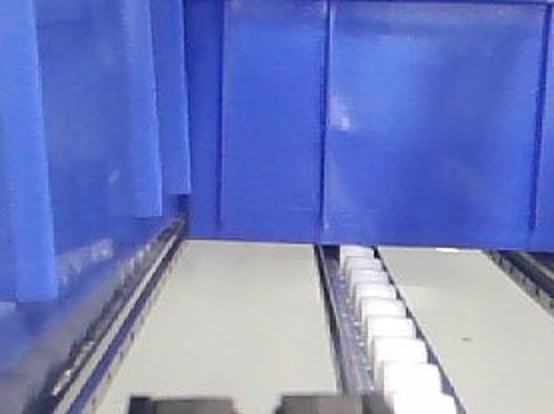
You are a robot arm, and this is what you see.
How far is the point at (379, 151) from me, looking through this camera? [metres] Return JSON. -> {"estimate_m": 0.628}
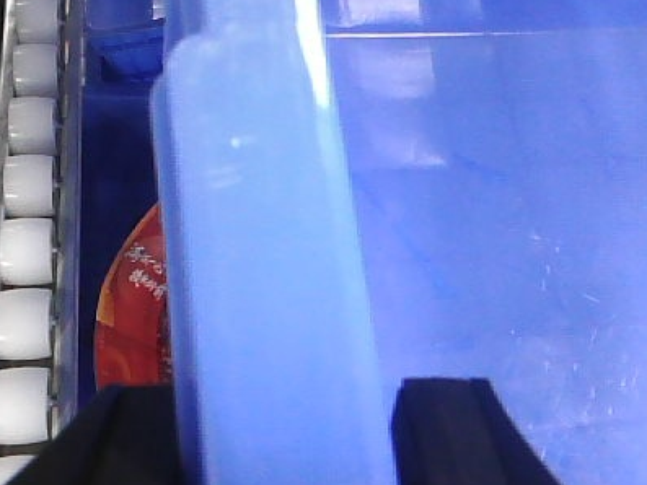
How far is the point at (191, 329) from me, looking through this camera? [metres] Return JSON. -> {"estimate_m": 0.081}
